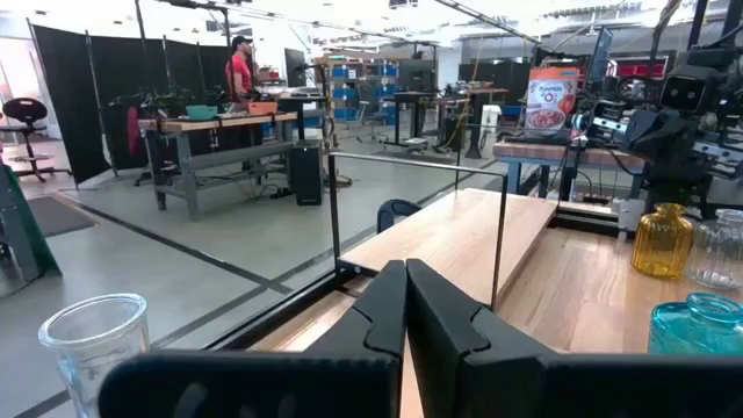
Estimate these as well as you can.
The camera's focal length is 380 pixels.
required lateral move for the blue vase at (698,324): right
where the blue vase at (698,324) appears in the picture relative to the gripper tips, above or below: below
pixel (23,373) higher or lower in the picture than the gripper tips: lower
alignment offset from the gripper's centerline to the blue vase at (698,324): 9.3 in to the right / 4.8 in down
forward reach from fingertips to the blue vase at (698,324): 5.6 in
